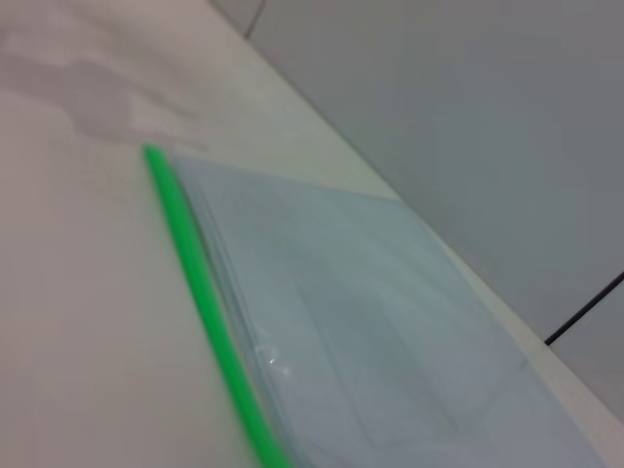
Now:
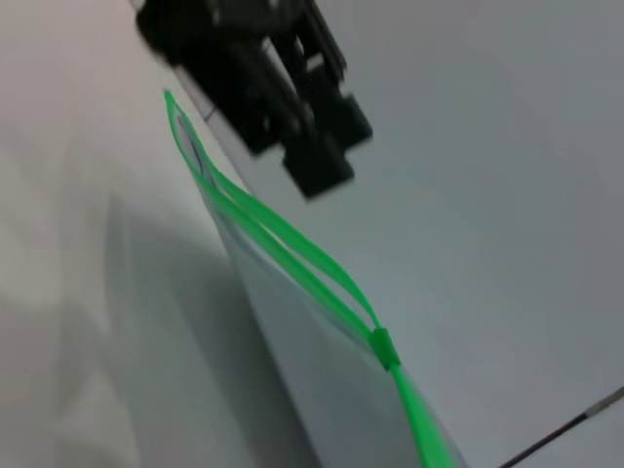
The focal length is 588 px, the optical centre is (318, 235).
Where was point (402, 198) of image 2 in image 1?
[450, 66]
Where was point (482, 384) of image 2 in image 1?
[561, 229]
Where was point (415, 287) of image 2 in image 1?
[479, 151]
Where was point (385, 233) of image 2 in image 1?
[440, 106]
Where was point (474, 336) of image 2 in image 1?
[546, 184]
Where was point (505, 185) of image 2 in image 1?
[554, 24]
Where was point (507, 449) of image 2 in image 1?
[597, 285]
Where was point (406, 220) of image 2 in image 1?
[458, 88]
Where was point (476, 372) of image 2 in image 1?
[554, 219]
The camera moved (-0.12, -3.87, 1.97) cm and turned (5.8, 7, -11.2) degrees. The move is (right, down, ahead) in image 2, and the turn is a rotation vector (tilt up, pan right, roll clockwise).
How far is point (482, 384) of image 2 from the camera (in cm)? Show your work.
Match in image 1: (561, 229)
Lens distortion: small
With the camera's turn undone = (561, 229) rotated by (-5.8, -7, 11.2) degrees = (473, 326)
Shift in y = 326 - 384 = -58 px
Pixels from centre = 326 - 235 = 91 px
Depth = (focal length * move down - pixels from centre * move ahead) / shift = (588 * (-3.87) - 91 * 1.97) / (-58) = (-2275.56 - 179.27) / (-58) = -2454.83 / (-58) = 42.3 cm
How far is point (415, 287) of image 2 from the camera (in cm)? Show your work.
Match in image 1: (479, 151)
Lens distortion: small
With the camera's turn undone = (479, 151) rotated by (-5.8, -7, 11.2) degrees = (410, 237)
Shift in y = 237 - 287 = -50 px
Pixels from centre = 237 - 235 = 2 px
Depth = (focal length * move down - pixels from centre * move ahead) / shift = (588 * (-3.87) - 2 * 1.97) / (-50) = (-2275.56 - 3.94) / (-50) = -2279.5 / (-50) = 45.6 cm
